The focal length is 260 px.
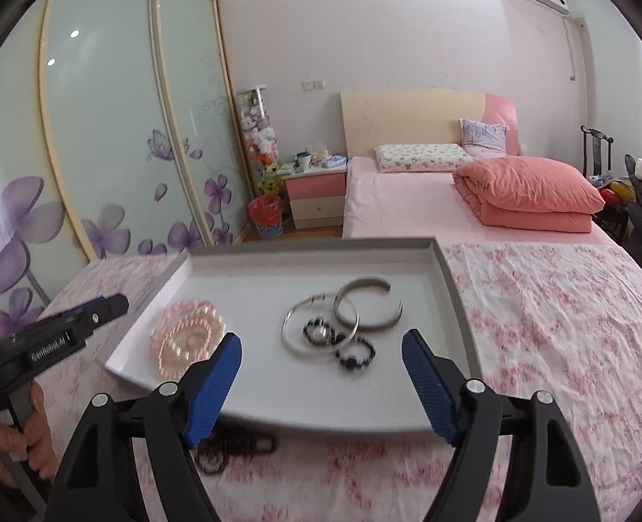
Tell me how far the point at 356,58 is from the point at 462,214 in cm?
151.3

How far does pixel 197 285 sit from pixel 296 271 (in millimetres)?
134

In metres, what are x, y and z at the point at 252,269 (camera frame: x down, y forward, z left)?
(0.010, 0.324, 0.087)

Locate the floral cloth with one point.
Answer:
(556, 330)

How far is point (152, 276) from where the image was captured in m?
0.359

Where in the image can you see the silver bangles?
(344, 322)

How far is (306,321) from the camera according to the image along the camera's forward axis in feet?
0.787

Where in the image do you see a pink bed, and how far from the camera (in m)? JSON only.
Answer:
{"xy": [408, 203], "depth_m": 1.170}

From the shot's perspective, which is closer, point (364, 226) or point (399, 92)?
point (364, 226)

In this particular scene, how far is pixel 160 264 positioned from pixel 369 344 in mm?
374

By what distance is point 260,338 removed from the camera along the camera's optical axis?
230 mm

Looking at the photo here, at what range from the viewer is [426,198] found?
1.192 metres

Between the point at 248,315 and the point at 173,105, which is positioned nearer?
the point at 248,315

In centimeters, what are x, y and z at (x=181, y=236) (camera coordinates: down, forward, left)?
(-14.9, 137.7, 81.8)

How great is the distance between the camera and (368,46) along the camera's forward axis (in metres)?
1.501

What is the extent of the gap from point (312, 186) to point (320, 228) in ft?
1.097

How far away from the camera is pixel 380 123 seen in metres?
1.780

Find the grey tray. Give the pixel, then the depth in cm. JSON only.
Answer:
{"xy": [441, 264], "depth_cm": 24.4}

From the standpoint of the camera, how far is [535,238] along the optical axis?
80.0 cm

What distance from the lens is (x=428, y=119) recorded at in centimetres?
169.3

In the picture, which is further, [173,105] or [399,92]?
[399,92]
